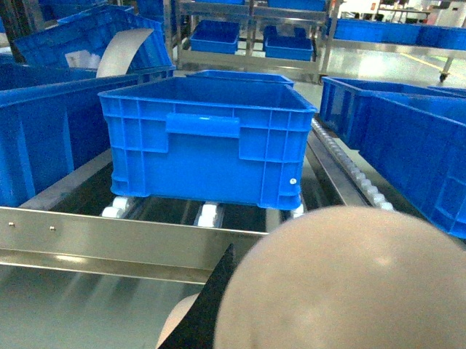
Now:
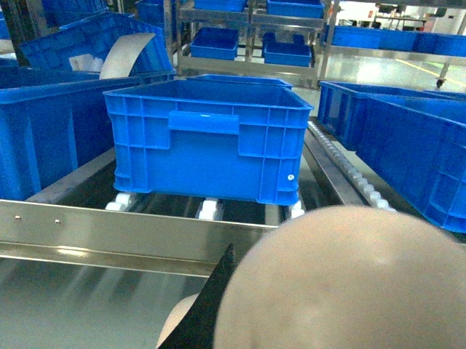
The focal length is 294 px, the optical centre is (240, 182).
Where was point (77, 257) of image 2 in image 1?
[74, 263]
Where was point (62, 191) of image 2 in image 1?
[58, 196]
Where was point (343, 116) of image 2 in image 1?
[346, 113]
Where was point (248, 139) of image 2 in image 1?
[249, 142]
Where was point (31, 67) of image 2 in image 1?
[27, 64]
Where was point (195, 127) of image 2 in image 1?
[194, 130]
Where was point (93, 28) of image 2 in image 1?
[90, 24]
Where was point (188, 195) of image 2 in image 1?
[187, 199]
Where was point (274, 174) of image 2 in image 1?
[276, 178]
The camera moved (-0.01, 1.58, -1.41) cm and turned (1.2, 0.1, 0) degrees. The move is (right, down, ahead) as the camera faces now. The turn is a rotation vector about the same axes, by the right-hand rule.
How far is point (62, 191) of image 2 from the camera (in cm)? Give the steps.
Match in image 1: (58, 196)
Lens distortion: small
Without the rotation = (58, 196) rotated by (-1.2, -0.1, 0) degrees = (57, 202)
Parallax in y = 202 - 191 = 11 px
Pixels from centre = 202 - 182 = 20 px
Depth = (focal length * move down - pixels from centre * move ahead) / parallax = (294 * 1.58 - 20 * (-1.41)) / 11 = (464.52 - (-28.2)) / 11 = 492.72 / 11 = 44.8 cm
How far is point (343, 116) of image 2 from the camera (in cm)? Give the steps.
Match in image 1: (346, 113)
Lens distortion: small
Without the rotation = (346, 113) rotated by (-1.2, -0.1, 0) degrees = (345, 120)
Parallax in y = 120 - 116 = 4 px, too small to triangulate
Depth by eye: about 91.9 cm
